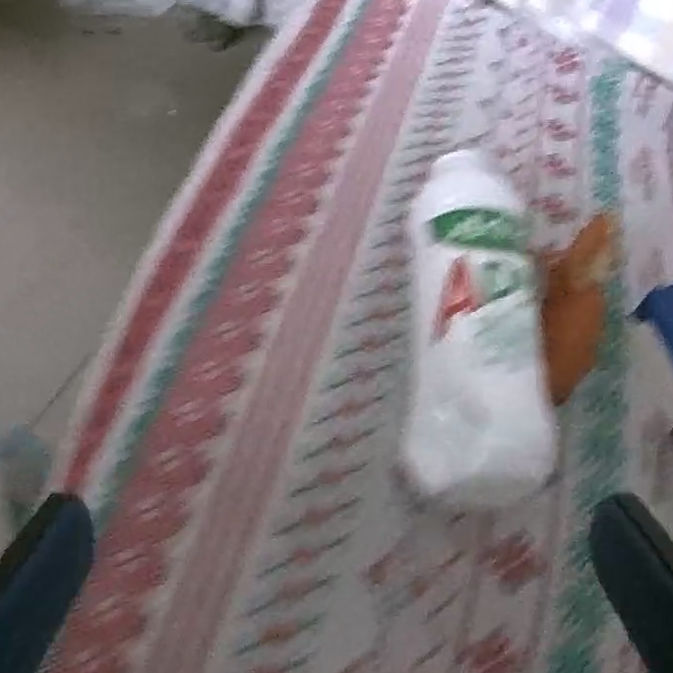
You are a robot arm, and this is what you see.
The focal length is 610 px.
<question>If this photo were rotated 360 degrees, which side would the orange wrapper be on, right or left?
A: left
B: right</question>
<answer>B: right</answer>
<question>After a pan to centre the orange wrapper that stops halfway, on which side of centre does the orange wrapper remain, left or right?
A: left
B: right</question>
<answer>B: right</answer>
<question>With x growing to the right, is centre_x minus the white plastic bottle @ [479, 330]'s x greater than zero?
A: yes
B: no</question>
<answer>B: no</answer>
